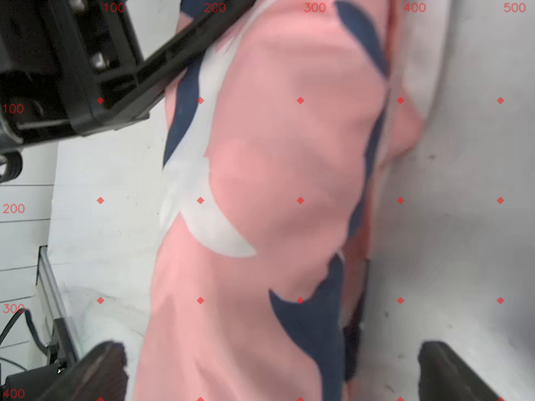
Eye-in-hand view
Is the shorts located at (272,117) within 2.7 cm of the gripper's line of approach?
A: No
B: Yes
A

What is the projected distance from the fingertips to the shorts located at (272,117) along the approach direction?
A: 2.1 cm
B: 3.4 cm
B

